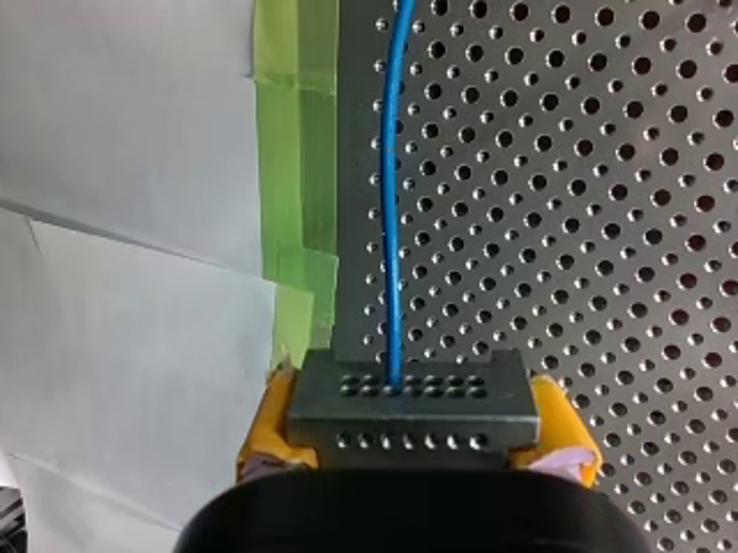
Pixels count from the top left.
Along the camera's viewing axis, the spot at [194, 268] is 46.4 cm out.
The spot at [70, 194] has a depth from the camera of 49.4 cm.
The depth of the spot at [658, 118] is 32.7 cm.
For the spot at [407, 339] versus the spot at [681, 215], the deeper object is the spot at [407, 339].
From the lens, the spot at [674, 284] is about 34.7 cm away.
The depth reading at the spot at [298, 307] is 44.0 cm.
